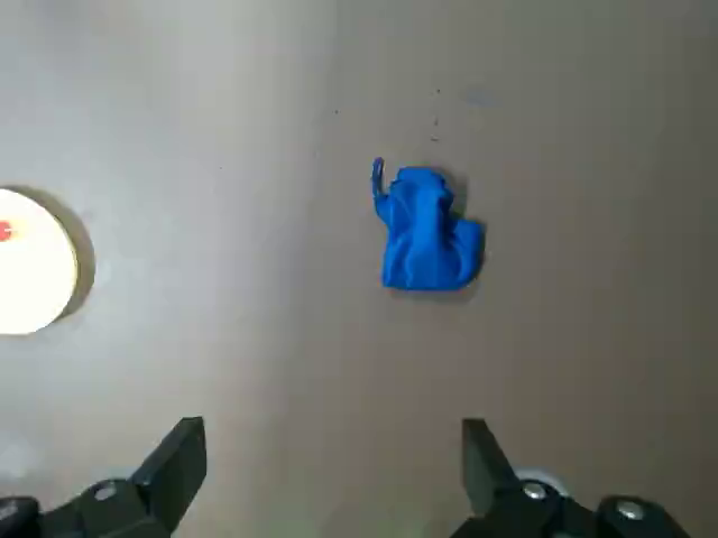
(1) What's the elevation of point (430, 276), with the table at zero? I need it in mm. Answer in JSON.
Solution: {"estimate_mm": 23}
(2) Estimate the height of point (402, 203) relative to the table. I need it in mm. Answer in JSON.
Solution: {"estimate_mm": 20}
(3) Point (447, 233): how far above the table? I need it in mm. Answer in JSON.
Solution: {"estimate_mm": 16}
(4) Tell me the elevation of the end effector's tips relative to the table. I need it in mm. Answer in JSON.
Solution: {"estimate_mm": 393}
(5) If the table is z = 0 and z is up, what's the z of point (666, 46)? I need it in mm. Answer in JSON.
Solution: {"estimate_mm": 0}
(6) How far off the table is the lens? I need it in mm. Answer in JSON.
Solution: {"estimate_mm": 536}
